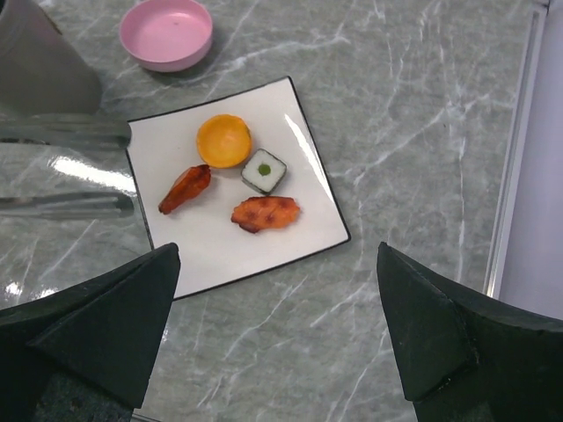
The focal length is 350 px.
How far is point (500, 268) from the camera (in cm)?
41.8
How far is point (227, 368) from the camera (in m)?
0.382
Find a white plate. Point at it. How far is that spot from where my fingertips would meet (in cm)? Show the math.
Where the fingertips would meet: pixel (275, 252), depth ≈ 14.9 cm
White plate: pixel (220, 254), depth ≈ 38.8 cm
Ahead = object depth − fingertip depth = 38.8 − 14.9 = 23.9 cm
Right of the fingertips ≈ -7.1 cm
Down from the fingertips ≈ 3.3 cm
Distance = √(ahead² + right² + down²) = √(23.9² + (-7.1)² + 3.3²) = 25.1 cm
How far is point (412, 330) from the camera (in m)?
0.105
